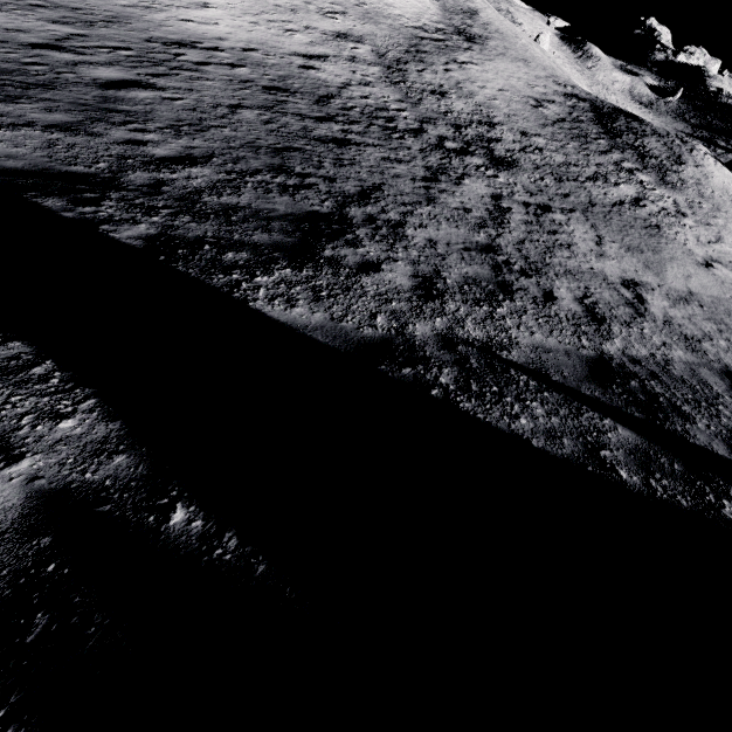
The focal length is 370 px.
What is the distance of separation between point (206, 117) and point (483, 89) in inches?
847

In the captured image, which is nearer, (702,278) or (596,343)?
(596,343)

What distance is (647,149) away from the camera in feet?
81.2

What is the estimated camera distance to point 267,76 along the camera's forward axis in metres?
14.7

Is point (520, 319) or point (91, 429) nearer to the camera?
point (91, 429)

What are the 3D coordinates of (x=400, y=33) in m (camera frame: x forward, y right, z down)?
(26.92, 2.48, -24.13)

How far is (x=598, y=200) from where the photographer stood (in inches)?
657

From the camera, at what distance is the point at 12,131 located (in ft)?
21.5

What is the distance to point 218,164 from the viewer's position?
804 cm

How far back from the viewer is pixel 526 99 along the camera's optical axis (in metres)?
25.4

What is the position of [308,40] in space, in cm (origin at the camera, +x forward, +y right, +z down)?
(1992, -312, -1751)

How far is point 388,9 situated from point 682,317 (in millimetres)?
33864

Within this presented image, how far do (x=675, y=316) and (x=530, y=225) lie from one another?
463 cm

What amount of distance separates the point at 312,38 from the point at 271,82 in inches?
368

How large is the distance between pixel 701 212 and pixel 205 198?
25201mm

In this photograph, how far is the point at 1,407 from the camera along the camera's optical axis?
97.1 inches

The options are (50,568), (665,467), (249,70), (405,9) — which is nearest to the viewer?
(50,568)

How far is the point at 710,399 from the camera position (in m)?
6.37

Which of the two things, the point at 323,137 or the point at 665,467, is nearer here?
the point at 665,467

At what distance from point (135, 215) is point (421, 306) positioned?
4.49 meters

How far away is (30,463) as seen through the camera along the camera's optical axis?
7.35 feet

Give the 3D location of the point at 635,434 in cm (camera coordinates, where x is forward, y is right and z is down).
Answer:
(464, 332, 84)

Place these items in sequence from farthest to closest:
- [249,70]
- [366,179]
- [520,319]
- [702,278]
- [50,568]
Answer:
[249,70], [702,278], [366,179], [520,319], [50,568]
